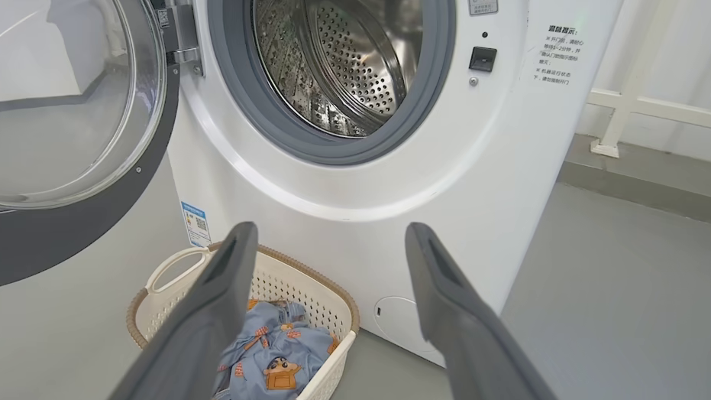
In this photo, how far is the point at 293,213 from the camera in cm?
55.3

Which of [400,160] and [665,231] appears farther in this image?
[665,231]

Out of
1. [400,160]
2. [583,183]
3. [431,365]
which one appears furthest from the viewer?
[583,183]

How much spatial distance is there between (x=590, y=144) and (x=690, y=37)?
333mm

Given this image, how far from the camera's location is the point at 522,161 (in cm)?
36.8

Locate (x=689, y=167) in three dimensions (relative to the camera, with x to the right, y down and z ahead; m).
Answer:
(0.904, -0.088, 1.076)

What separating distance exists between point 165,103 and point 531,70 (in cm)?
43.1

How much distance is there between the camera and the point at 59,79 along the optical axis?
0.372m

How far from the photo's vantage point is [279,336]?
19.54 inches

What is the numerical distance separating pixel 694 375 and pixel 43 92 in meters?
0.972

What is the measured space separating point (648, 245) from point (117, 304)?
1100 mm

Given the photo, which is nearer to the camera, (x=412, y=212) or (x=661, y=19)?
(x=412, y=212)

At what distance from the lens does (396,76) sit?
2.379ft

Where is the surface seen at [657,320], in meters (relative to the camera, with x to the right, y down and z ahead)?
(0.527, 0.209, 0.713)

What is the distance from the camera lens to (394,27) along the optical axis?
679 mm

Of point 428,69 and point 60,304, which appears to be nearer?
point 428,69

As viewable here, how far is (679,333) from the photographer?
69.3 cm

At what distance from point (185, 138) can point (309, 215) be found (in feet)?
0.819

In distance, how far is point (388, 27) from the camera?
68.3 cm

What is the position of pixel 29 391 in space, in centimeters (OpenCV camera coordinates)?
(-46.5, 27.7, 50.1)

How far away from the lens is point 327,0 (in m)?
0.683

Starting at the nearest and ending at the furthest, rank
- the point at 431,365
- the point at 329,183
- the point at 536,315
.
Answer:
the point at 329,183, the point at 431,365, the point at 536,315

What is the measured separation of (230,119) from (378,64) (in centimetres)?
32.5
